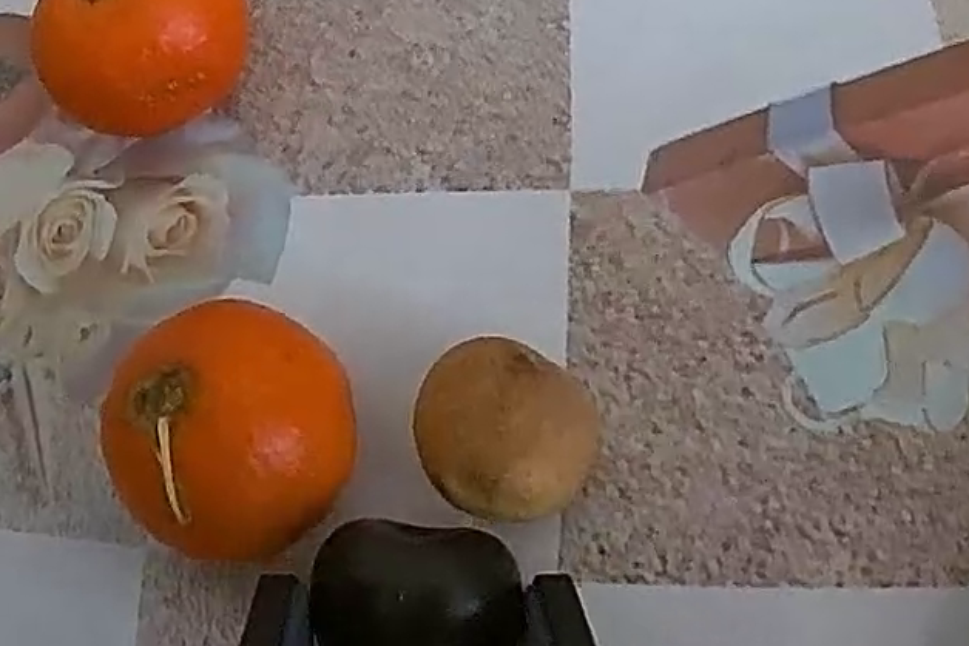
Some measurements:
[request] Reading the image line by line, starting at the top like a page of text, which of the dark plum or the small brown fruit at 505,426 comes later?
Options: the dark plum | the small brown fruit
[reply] the dark plum
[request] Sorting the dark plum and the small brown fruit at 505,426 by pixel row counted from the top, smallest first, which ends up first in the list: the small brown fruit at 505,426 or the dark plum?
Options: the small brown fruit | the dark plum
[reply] the small brown fruit
